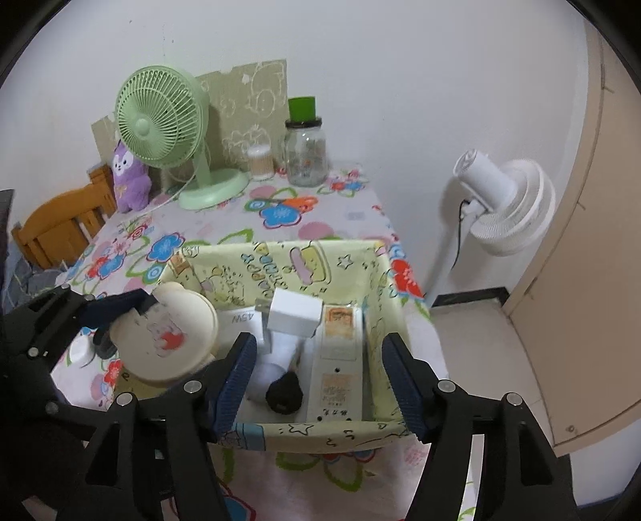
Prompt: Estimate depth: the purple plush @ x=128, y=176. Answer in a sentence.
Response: From the lens, the purple plush @ x=128, y=176 is about 44.9 cm away.

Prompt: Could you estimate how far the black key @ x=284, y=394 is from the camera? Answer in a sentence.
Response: From where the picture was taken, the black key @ x=284, y=394 is about 18.8 cm away.

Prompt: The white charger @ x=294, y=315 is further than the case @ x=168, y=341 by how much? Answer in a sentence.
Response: Measured from the camera, the white charger @ x=294, y=315 sits behind the case @ x=168, y=341 by 9.0 cm.

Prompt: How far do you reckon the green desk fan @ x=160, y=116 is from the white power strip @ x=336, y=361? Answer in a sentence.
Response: The vector from the green desk fan @ x=160, y=116 to the white power strip @ x=336, y=361 has a length of 43.6 cm.

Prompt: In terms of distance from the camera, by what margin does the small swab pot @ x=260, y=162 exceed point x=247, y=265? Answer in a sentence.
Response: From the viewpoint, the small swab pot @ x=260, y=162 is farther than point x=247, y=265 by approximately 28.7 cm.

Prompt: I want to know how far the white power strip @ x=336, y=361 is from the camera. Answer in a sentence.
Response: The white power strip @ x=336, y=361 sits 20.3 cm from the camera.

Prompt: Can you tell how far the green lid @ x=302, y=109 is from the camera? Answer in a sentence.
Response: Relative to the camera, the green lid @ x=302, y=109 sits at a depth of 37.9 cm.

